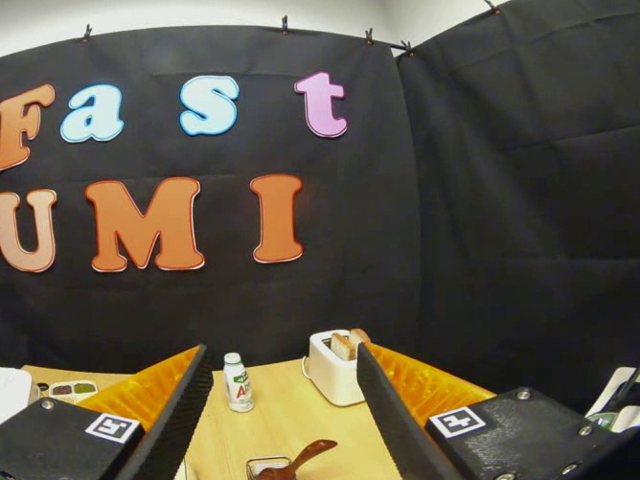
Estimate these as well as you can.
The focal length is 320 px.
Which one is more in the foreground, the point at 468,273 or the point at 419,185?
the point at 468,273

how far away is the point at 242,200 from the camera in this shot
No need to be exact. Write numbers in words.
nine hundred twenty-nine millimetres

Tell me if the point at 194,306 is nearer to the camera than 600 millimetres. (yes/no)
no

The point at 242,200 and the point at 468,273: distance? No need to be exact. Write numbers in words.
eight hundred nineteen millimetres

From where this photo was taken, how far away is the point at 177,78? No need to be exact. Write numbers in words.
seven hundred ninety-nine millimetres

Range to the point at 270,290? No need to be exact. Write numbers in words.
nine hundred ninety-five millimetres

